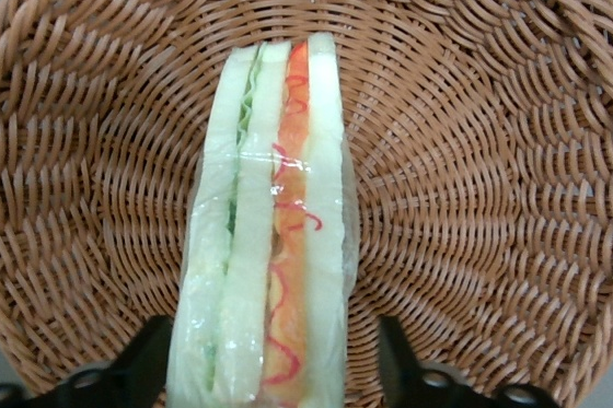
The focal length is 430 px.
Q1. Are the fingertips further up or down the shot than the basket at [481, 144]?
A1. Down

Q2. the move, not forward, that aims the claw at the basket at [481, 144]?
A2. Right 0.096 m, up 0.068 m

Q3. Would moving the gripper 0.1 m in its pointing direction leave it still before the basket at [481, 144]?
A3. No

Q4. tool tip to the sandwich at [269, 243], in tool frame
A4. Left 0.000 m, up 0.042 m, back 0.027 m

